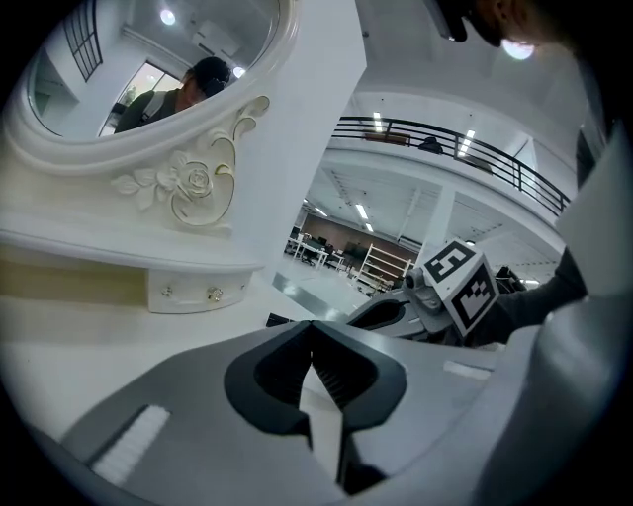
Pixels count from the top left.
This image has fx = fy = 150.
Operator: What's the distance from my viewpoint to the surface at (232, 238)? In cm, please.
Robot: 32.6 cm
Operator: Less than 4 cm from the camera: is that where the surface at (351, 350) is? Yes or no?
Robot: no
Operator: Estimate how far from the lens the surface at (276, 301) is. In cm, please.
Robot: 32.7 cm
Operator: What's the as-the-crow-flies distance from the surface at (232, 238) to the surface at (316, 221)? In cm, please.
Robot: 448.0 cm
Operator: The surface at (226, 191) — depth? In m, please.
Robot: 0.255 m
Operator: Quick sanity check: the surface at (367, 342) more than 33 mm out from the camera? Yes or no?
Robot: yes
